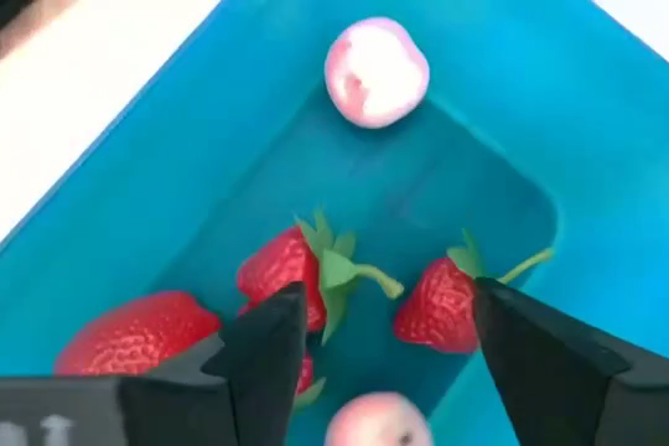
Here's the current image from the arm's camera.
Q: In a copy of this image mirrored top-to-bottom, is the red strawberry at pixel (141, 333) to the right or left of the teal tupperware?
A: left
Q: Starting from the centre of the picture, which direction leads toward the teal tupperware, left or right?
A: right
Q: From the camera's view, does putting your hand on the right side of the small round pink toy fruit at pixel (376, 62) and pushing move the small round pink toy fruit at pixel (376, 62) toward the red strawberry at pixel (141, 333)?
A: yes
